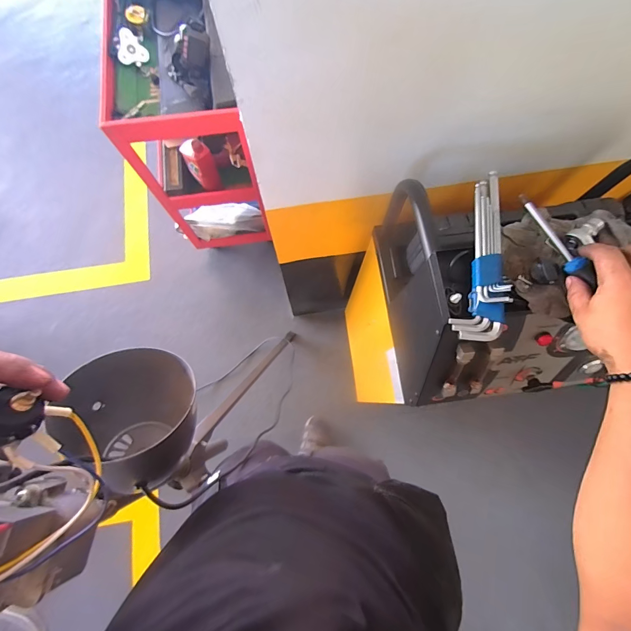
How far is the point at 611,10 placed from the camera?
403mm

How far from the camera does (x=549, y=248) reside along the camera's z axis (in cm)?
39.8

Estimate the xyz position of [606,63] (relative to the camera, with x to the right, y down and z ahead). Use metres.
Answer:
(0.401, -0.347, 0.450)

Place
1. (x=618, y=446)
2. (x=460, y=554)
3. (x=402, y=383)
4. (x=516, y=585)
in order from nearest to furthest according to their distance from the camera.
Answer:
(x=618, y=446) → (x=402, y=383) → (x=516, y=585) → (x=460, y=554)

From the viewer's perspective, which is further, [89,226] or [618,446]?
[89,226]

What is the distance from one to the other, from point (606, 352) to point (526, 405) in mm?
1127

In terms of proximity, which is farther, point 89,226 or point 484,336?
point 89,226

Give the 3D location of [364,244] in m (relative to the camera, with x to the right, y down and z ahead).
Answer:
(0.120, -0.174, 0.798)

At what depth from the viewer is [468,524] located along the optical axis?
1269mm

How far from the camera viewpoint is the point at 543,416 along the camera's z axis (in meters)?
1.208

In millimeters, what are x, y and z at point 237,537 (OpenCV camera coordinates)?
(-74, 209, 307)

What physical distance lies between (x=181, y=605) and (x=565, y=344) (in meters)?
0.535

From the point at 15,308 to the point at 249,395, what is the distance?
3.594ft

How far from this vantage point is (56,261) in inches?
62.18

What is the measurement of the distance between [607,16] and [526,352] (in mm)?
436

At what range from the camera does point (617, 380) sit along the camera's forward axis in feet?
0.986

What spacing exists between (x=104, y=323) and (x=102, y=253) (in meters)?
0.470

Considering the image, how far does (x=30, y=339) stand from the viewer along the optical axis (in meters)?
1.294

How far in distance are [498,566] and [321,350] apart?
3.294 feet

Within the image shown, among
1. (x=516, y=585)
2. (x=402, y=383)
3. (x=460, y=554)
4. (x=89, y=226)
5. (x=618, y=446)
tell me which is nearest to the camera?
(x=618, y=446)

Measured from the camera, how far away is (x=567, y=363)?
506 millimetres

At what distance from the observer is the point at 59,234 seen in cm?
154.0

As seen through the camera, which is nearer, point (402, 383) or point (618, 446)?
point (618, 446)
